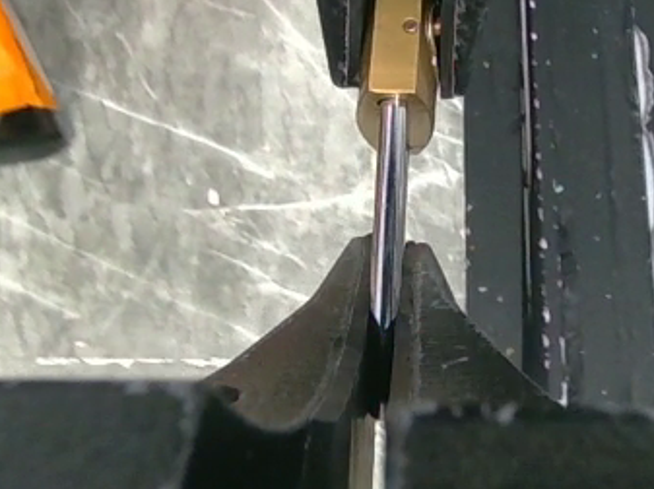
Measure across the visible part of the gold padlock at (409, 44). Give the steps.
Actual span: about 1.1 cm
Opposite edges: (367, 39), (434, 47)
Apparent span = sqrt((434 - 367)^2 + (47 - 39)^2) = 67 px
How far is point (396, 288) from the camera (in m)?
0.114
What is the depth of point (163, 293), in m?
0.385
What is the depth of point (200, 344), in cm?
38.0
